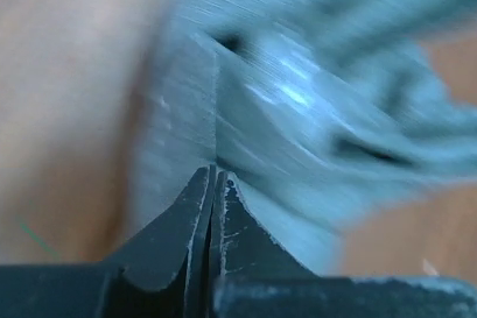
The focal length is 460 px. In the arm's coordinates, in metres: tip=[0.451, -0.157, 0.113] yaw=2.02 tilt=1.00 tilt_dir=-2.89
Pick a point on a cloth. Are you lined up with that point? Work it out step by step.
Cloth: at (336, 90)
Going straight down, the gripper lands at: (177, 176)
Error right in the picture ~ 0.083 m
Error up in the picture ~ 0.045 m
Picture right, in the arm's axes = (cos(yaw), sin(yaw)) = (cos(2.02), sin(2.02)) = (-0.434, 0.901)
Picture up, in the arm's axes = (-sin(yaw), cos(yaw)) = (-0.901, -0.434)
Move = error right * picture right + error up * picture up = 0.083 * (-0.434, 0.901) + 0.045 * (-0.901, -0.434) = (-0.077, 0.055) m
Target = tip + move = (0.451, -0.157) + (-0.077, 0.055) = (0.374, -0.102) m
Distance to move = sqrt((-0.077)**2 + 0.055**2) = 0.095 m
Lined up (within 0.02 m)? 0.095 >= 0.02, so no
